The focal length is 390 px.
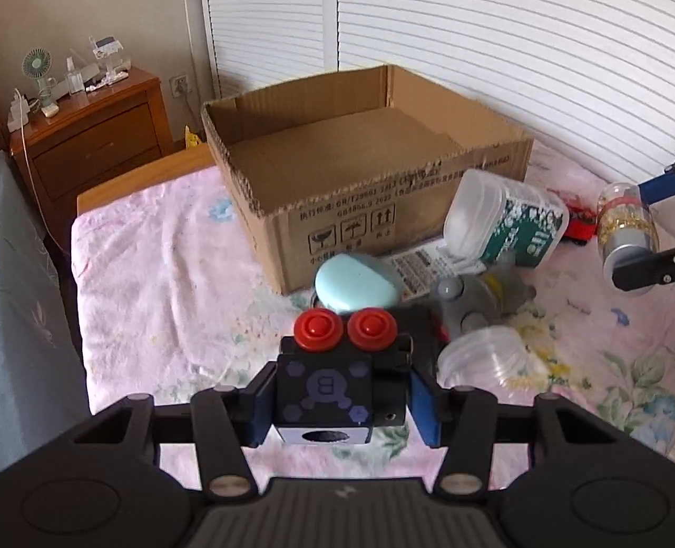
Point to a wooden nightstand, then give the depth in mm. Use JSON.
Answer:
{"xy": [97, 134], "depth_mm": 900}

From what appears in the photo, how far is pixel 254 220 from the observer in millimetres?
249

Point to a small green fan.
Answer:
(36,66)

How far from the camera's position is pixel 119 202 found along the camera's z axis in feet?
1.26

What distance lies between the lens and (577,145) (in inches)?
20.81

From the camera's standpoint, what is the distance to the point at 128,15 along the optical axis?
3.400ft

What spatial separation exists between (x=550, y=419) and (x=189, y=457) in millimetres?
204

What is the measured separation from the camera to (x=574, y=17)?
40.8 cm

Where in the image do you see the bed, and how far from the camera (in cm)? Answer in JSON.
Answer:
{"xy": [149, 261], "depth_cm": 32.3}

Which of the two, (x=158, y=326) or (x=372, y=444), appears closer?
(x=372, y=444)

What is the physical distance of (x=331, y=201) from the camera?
0.25 m

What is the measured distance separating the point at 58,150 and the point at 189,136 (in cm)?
39.7

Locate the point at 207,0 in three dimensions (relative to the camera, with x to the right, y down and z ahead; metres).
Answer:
(-0.490, -1.020, 1.147)

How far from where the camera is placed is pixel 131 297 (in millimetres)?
295

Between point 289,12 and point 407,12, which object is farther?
point 289,12

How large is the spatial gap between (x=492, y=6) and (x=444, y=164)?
0.46m

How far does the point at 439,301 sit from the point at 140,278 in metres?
0.24

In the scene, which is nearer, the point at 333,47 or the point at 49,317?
the point at 49,317

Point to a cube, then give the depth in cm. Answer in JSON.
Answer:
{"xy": [324, 388], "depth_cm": 13.2}

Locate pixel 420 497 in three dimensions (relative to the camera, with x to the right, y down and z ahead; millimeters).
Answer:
(13, 37, 56)

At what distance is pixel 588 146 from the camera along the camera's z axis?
1.686 feet
